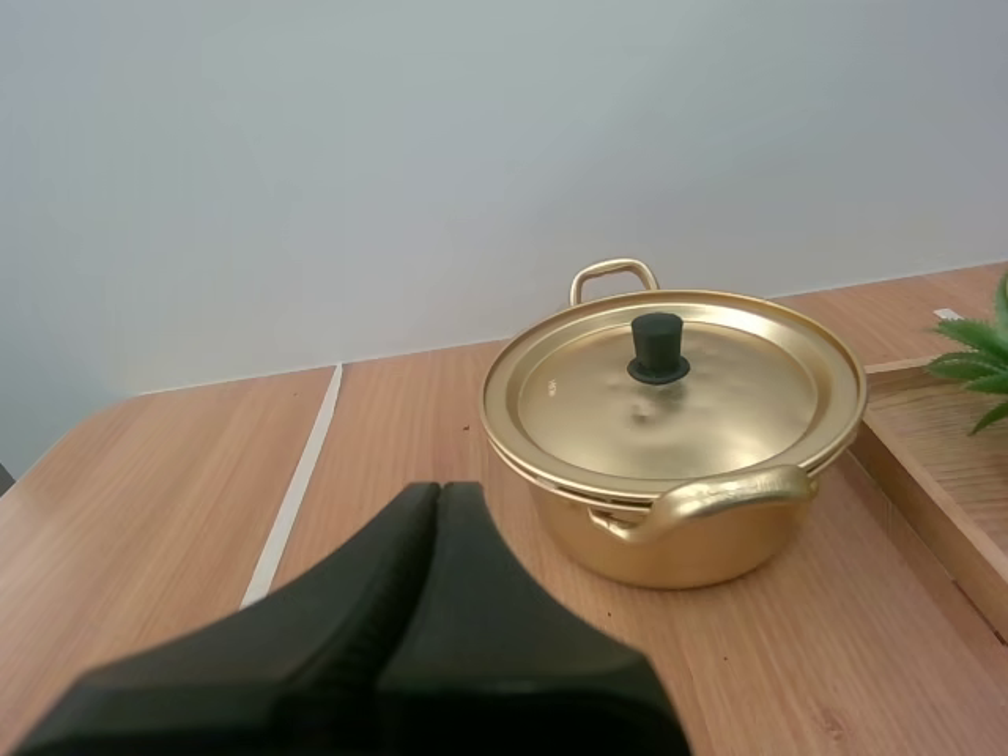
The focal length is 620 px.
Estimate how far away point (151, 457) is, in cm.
43.8
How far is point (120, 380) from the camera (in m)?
0.519
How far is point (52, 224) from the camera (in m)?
0.448
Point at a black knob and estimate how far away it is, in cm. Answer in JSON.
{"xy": [659, 348], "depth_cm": 27.2}
